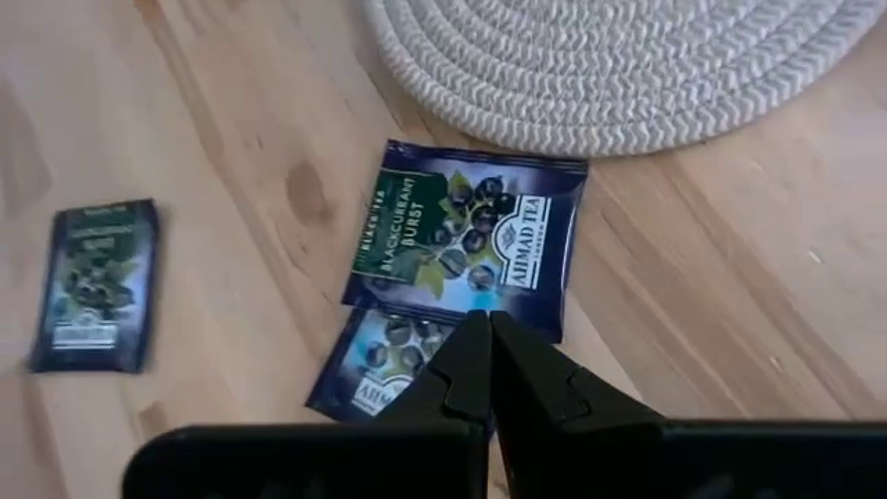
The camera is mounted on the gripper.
the dark blue blackcurrant sachet at x=466, y=236 breadth	7.5 cm
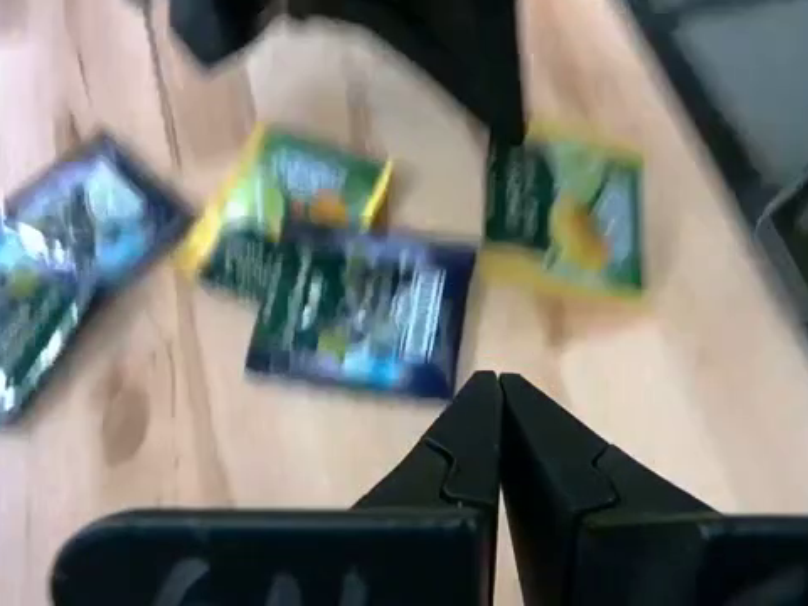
the dark tea sachet at x=364, y=302 breadth	7.4 cm
